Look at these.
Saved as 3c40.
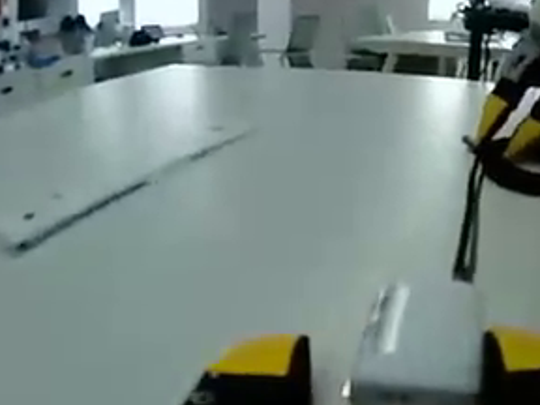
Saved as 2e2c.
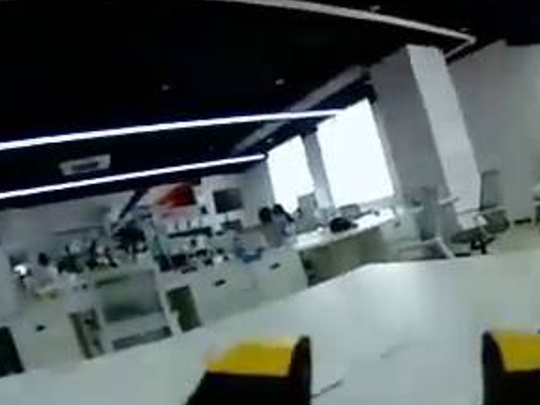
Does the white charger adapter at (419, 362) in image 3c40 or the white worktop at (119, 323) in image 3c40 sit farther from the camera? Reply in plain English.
The white worktop, I'd say.
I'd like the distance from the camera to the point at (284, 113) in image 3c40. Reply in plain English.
Close to 49.1 cm.
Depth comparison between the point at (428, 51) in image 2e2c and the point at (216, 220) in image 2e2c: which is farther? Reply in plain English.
It would be the point at (216, 220) in image 2e2c.
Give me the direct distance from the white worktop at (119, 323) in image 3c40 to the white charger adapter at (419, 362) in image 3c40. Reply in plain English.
That's roughly 13.0 cm.
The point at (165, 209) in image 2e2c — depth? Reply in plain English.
Depth: 566.7 cm.
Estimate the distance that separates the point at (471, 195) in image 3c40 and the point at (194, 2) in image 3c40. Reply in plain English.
About 589.0 cm.
